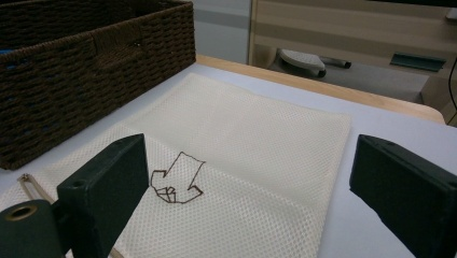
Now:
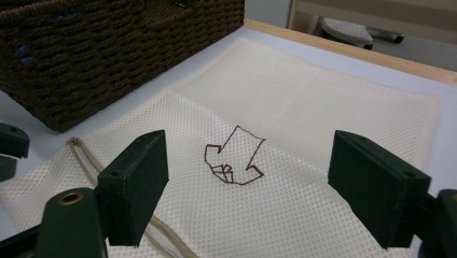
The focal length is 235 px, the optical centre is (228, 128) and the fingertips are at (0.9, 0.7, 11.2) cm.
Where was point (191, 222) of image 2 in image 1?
[133, 240]
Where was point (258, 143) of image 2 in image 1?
[198, 165]
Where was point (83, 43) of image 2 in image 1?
[36, 87]
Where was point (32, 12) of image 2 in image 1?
out of view
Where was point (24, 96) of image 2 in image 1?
out of view
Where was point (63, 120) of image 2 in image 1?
[14, 159]
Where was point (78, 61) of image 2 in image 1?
[30, 103]
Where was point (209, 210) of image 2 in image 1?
[152, 228]
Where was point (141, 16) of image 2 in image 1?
[93, 61]
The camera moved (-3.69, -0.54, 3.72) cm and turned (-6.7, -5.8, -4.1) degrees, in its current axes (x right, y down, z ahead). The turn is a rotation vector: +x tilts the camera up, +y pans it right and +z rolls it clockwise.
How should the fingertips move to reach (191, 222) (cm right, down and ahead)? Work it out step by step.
Match in image 1: (133, 240)
Lens distortion: small
Corrected for the turn = (133, 240) rotated by (6.7, 5.8, 4.1) degrees = (157, 199)
Shift in x = 157 - 191 = -34 px
Pixels from centre = 157 - 228 = -71 px
Depth = (focal length * move right - pixels from centre * move ahead) / shift = (235 * (-3.69) - (-71) * 3.72) / (-34) = (-867.15 - (-264.12)) / (-34) = -603.03 / (-34) = 17.7 cm
Right of the camera = (x - centre x) * depth / focal length = (191 - 228) * 17.7 / 235 = -2.8 cm
Down from the camera = (y - centre y) * depth / focal length = (222 - 128) * 17.7 / 235 = 7.1 cm
Offset = (right, down, depth) - fingertips = (-2.8, 7.1, 17.7) - (0.9, 0.7, 11.2) = (-3.7, 6.4, 6.5) cm
Between the fingers? no
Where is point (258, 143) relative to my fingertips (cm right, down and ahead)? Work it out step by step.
Match in image 1: (198, 165)
Lens distortion: small
Corrected for the turn = (198, 165) rotated by (6.7, 5.8, 4.1) degrees = (221, 136)
Shift in x = 221 - 258 = -37 px
Pixels from centre = 221 - 228 = -7 px
Depth = (focal length * move right - pixels from centre * move ahead) / shift = (235 * (-3.69) - (-7) * 3.72) / (-37) = (-867.15 - (-26.04)) / (-37) = -841.11 / (-37) = 22.7 cm
Right of the camera = (x - centre x) * depth / focal length = (258 - 228) * 22.7 / 235 = 2.9 cm
Down from the camera = (y - centre y) * depth / focal length = (143 - 128) * 22.7 / 235 = 1.4 cm
Offset = (right, down, depth) - fingertips = (2.9, 1.4, 22.7) - (0.9, 0.7, 11.2) = (2.0, 0.7, 11.5) cm
Between the fingers? no
